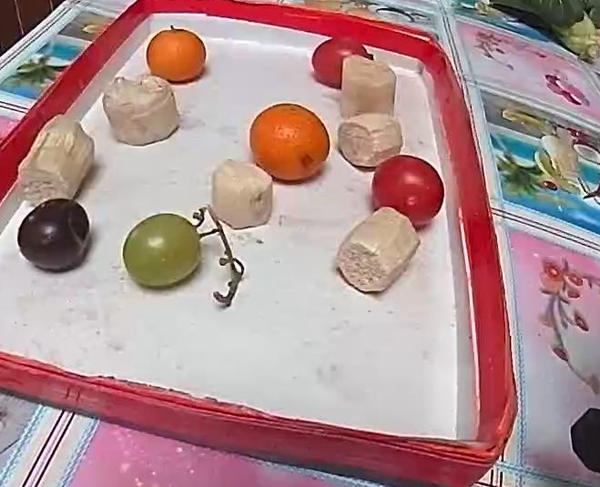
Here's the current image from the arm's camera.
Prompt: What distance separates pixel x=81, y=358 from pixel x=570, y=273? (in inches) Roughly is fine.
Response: 9 inches.

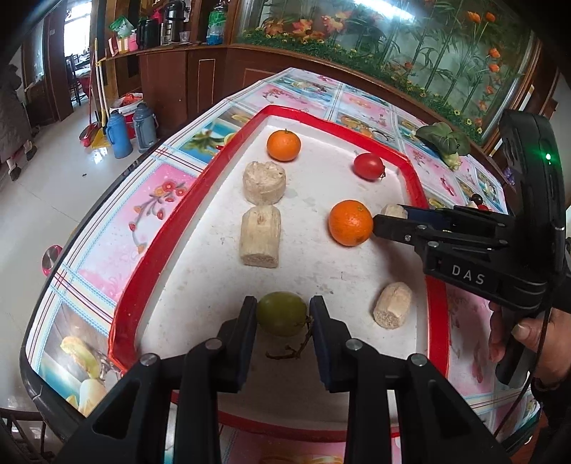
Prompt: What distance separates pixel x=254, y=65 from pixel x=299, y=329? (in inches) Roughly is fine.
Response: 55 inches.

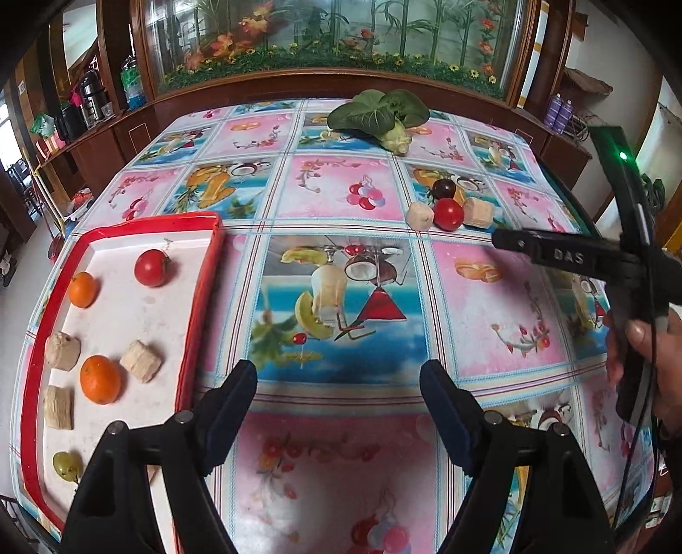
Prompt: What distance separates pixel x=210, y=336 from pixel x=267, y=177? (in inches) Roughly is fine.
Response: 8 inches.

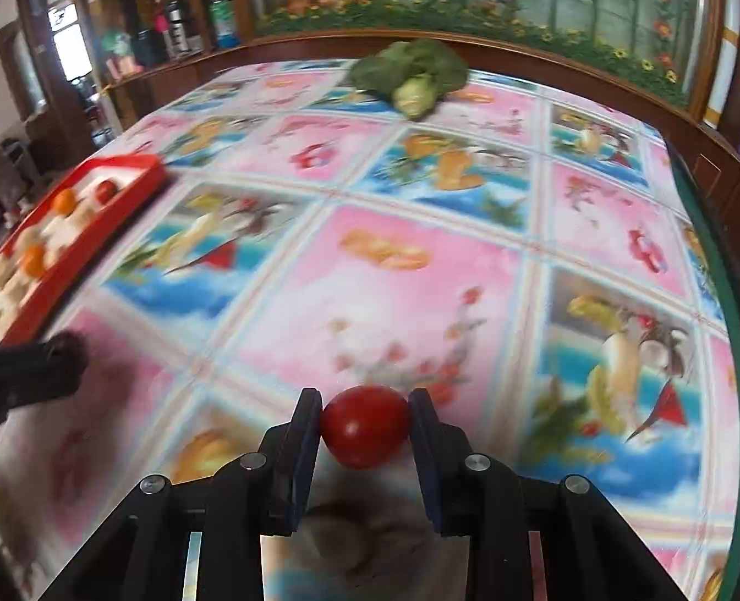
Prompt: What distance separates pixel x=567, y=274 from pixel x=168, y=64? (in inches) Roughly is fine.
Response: 72 inches.

